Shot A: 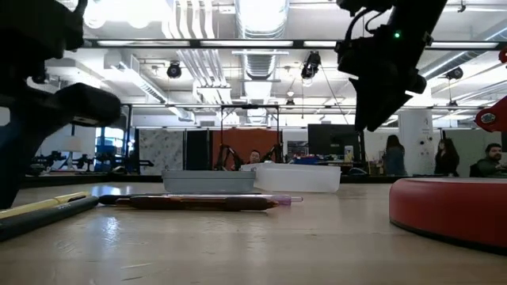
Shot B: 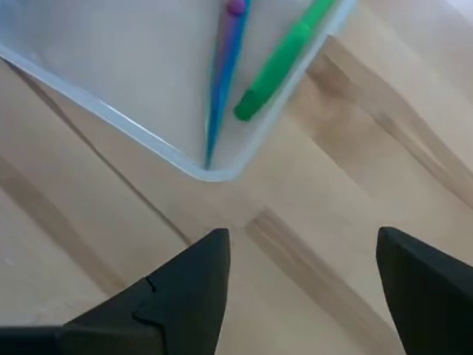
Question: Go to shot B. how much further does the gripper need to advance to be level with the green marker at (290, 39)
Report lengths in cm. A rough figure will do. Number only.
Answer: 13

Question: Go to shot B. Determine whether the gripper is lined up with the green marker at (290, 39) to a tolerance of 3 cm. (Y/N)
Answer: N

